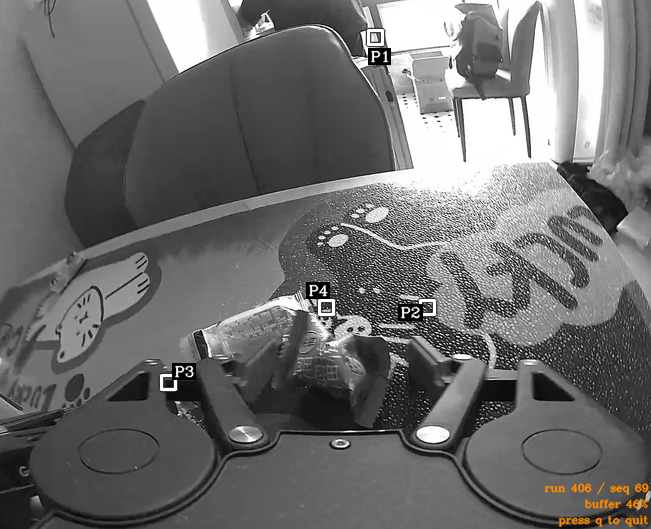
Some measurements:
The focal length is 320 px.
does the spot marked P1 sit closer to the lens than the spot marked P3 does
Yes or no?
no

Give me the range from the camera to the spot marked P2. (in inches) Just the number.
7

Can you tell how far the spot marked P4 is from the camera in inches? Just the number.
8

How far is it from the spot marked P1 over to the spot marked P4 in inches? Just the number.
117

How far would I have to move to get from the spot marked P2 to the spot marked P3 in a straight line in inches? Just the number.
6

